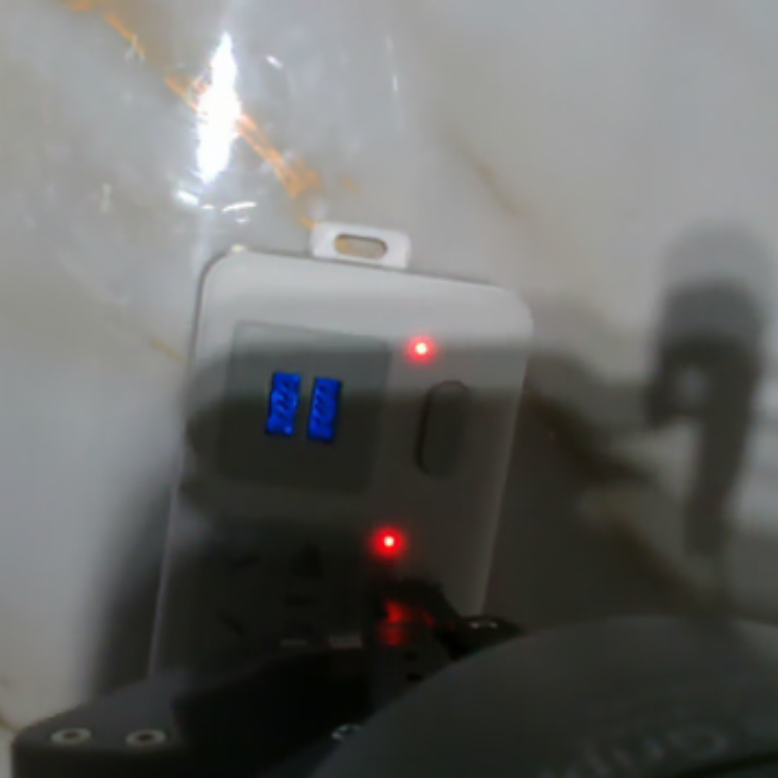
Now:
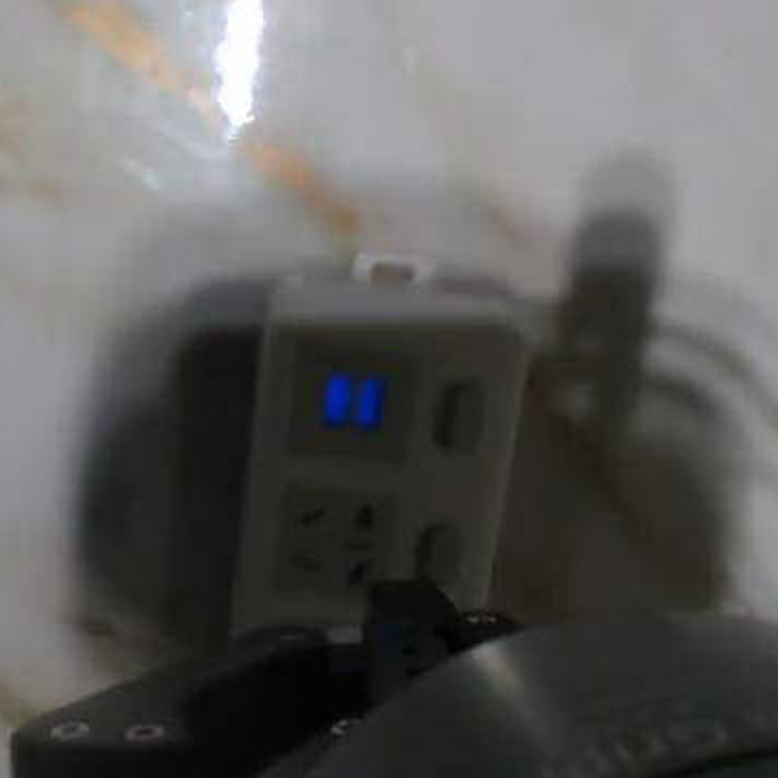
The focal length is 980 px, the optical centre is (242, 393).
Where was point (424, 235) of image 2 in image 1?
[401, 210]
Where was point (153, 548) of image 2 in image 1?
[55, 600]
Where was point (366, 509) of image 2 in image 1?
[313, 552]
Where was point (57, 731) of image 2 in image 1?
on the gripper
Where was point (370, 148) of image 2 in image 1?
[334, 100]
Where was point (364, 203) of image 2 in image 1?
[325, 167]
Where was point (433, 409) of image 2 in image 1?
[407, 418]
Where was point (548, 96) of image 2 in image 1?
[554, 42]
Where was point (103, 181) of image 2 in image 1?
[3, 131]
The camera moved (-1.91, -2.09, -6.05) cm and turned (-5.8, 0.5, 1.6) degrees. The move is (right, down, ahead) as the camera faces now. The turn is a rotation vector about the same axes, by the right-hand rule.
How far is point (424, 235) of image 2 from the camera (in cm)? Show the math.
Same point in image 1: (401, 210)
Lens distortion: small
Without the rotation = (401, 210) rotated by (5.8, -0.5, -1.6) degrees = (389, 101)
Parallax in y = 101 - 235 = -134 px
Pixels from centre = 101 - 393 = -292 px
Depth = (focal length × move down - pixels from centre × move ahead) / parallax = (980 × (-2.09) - (-292) × (-6.05)) / (-134) = (-2048.2 - 1766.6) / (-134) = -3814.8 / (-134) = 28.5 cm
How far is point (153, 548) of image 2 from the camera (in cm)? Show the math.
Same point in image 1: (55, 600)
Lens distortion: small
Without the rotation = (55, 600) rotated by (5.8, -0.5, -1.6) degrees = (54, 504)
Parallax in x = 54 - 153 = -99 px
Pixels from centre = 54 - 242 = -188 px
Depth = (focal length × move right - pixels from centre × move ahead) / parallax = (980 × (-1.91) - (-188) × (-6.05)) / (-99) = (-1871.8 - 1137.4) / (-99) = -3009.2 / (-99) = 30.4 cm
